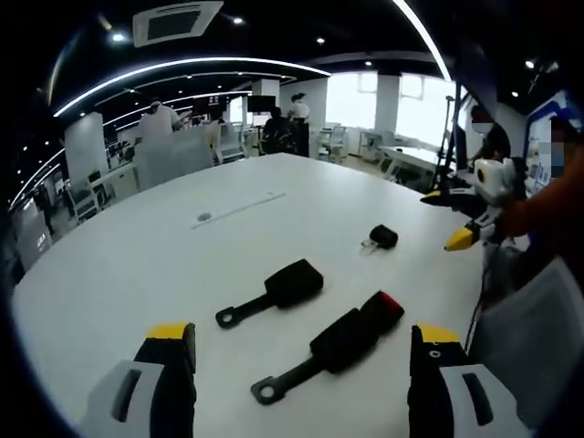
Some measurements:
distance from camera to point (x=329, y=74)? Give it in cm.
416.8 cm
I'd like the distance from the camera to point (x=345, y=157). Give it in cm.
443.3 cm
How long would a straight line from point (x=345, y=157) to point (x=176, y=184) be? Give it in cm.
440.3 cm
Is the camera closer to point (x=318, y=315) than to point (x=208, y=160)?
yes
